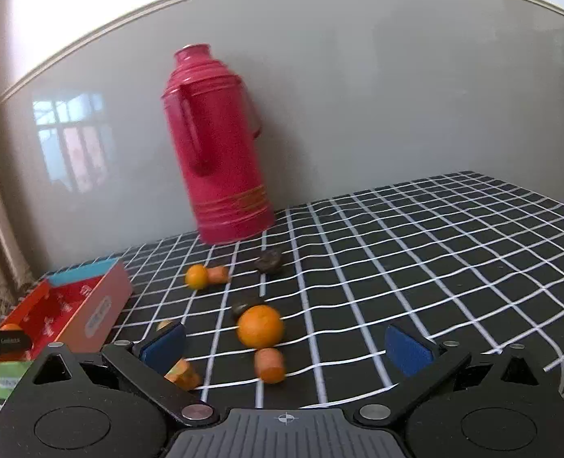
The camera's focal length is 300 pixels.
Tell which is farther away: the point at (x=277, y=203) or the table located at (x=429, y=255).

the point at (x=277, y=203)

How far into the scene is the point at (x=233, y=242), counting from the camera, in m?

about 0.528 metres

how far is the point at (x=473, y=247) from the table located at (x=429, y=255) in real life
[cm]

about 6.4 centimetres

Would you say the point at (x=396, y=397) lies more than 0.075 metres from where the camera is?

no

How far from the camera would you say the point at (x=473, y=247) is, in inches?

about 12.9 inches

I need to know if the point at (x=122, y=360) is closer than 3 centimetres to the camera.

no

